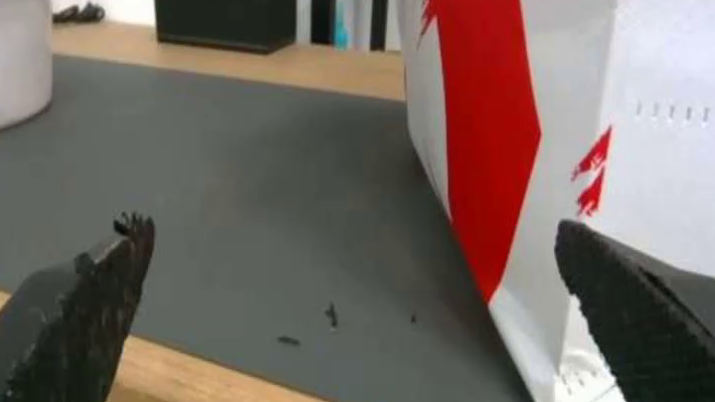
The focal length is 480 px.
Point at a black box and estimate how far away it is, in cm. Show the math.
Location: (214, 3)
Edges: (155, 1), (295, 9)
Span in pixels = √((295 − 155)² + (9 − 1)²) = 140 px
Real span ≈ 22.6 cm
Distance from the camera = focal length × real span ÷ span in pixels = 480 × 22.6 ÷ 140 = 77.5 cm
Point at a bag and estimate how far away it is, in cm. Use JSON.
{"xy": [595, 23], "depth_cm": 15.1}
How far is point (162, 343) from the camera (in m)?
0.24
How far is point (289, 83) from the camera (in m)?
0.63
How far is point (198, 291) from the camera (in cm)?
27.8
